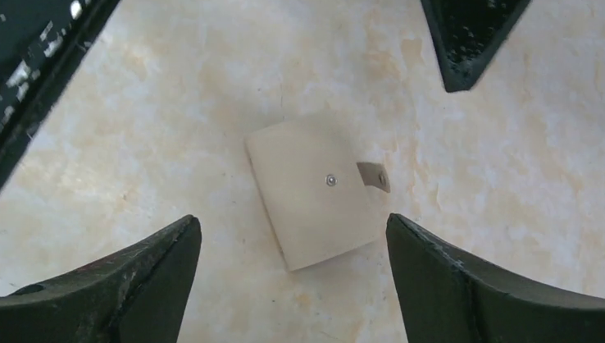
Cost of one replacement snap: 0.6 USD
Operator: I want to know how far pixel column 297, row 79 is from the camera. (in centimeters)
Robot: about 30.4 centimeters
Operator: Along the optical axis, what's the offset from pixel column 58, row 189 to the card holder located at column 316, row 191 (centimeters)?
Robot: about 5.6 centimeters
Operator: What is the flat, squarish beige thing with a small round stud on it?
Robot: It looks like a small wallet or card holder.
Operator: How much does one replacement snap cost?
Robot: 0.6 USD
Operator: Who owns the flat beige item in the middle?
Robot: Can't tell from the photo.
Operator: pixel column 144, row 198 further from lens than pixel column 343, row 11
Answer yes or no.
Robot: no
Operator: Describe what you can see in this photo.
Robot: A flat, beige, squarish item with a small round stud and a little tab on one side lies on a light, mottled surface. Two black gripper fingers reach in from the lower left and lower right. Other dark objects are partly visible at the top left and top right.
